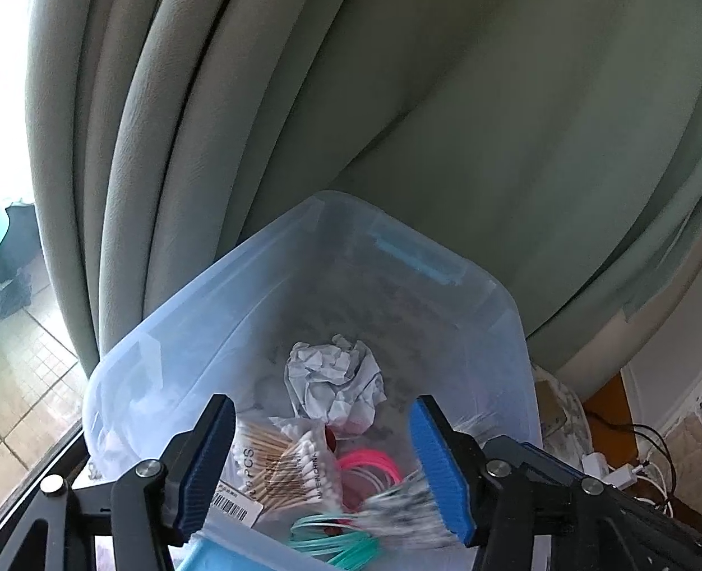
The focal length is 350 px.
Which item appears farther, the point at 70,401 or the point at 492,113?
the point at 70,401

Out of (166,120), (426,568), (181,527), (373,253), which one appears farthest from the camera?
(373,253)

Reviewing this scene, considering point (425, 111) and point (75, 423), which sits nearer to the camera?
point (425, 111)

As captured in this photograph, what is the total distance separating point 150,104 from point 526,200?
0.46 m

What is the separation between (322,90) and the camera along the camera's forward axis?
38.3 centimetres

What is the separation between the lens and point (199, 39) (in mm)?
163

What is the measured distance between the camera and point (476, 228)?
0.48 metres

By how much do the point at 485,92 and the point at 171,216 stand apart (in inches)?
15.19

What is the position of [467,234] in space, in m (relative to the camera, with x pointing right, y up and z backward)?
(0.172, 0.076, -0.486)

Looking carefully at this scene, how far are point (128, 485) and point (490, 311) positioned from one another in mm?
329

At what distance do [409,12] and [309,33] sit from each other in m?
0.14

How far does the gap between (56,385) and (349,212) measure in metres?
0.95

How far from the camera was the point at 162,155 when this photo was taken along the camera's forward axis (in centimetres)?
20.1

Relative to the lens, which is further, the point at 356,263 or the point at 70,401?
the point at 70,401

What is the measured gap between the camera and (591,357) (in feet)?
1.82

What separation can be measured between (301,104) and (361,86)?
79 mm

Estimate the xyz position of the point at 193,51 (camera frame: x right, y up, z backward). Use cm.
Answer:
(-9.5, 15.1, -16.7)

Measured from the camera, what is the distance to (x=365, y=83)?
0.39 m

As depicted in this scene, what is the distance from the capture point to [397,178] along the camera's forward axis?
466 millimetres

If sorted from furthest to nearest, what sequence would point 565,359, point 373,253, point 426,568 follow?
point 565,359
point 373,253
point 426,568

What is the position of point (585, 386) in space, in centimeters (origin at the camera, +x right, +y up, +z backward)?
(49.3, -19.8, -57.5)

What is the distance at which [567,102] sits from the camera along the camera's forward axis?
1.124ft

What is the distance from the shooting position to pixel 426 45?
35.3cm
